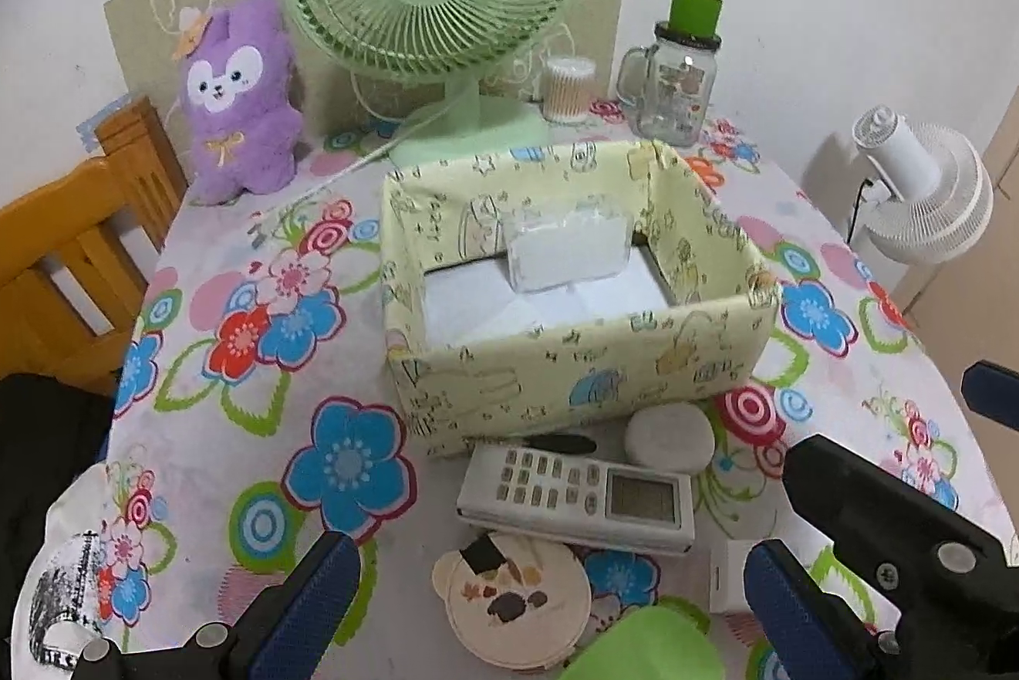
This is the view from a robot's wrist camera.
Cropping away the half of the image without the purple plush at (237, 73), which half would be kept, right or left? left
Wedging a spacer between the remote at (545, 495) and the purple plush at (237, 73), should it be placed just left or right of the purple plush at (237, 73) in the image? right
